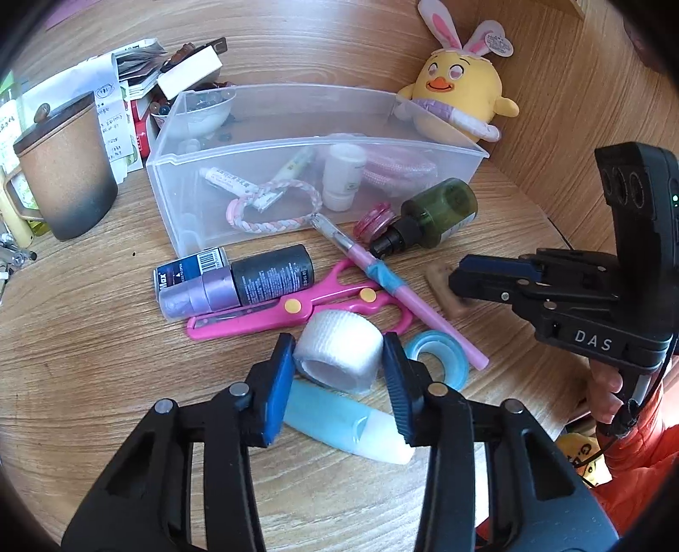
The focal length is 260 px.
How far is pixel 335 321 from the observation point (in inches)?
4.20

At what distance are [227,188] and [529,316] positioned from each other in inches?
6.79

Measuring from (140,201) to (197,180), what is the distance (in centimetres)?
12.9

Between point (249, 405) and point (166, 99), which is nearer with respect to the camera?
point (249, 405)

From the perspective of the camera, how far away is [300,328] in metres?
0.142

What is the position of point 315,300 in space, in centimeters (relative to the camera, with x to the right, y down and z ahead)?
(-1.4, 1.4, 14.7)

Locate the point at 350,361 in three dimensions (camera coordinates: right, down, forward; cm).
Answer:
(0.4, 3.3, 9.7)

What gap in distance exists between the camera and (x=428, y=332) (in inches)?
5.27

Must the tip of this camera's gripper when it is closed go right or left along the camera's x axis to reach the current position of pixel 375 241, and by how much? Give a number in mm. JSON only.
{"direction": "right", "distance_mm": 24}

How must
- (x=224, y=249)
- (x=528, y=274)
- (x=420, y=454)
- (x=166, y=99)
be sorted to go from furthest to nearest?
1. (x=166, y=99)
2. (x=224, y=249)
3. (x=528, y=274)
4. (x=420, y=454)

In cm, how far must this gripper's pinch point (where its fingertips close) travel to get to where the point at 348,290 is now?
3.7

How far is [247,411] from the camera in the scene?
0.069 m

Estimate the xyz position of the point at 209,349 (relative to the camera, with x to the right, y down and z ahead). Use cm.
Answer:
(-7.0, 3.9, 12.4)

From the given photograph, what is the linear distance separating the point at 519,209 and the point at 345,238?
29.3cm

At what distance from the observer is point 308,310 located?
143mm

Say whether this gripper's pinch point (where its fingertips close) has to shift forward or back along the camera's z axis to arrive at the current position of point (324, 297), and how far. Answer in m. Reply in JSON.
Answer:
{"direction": "forward", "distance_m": 0.019}

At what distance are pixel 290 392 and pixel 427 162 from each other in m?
0.176

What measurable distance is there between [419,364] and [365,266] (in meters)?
0.078

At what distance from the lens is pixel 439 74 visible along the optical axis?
0.927ft

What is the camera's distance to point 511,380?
0.141 metres

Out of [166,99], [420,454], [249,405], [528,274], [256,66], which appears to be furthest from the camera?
[256,66]

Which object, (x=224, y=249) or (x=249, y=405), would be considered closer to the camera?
(x=249, y=405)

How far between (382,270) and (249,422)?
113 millimetres

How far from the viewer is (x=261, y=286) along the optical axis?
13.2 cm

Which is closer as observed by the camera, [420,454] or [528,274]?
[420,454]

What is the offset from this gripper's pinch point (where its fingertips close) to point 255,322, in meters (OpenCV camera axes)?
(-0.045, -0.010, 0.001)

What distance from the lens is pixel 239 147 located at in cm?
11.2
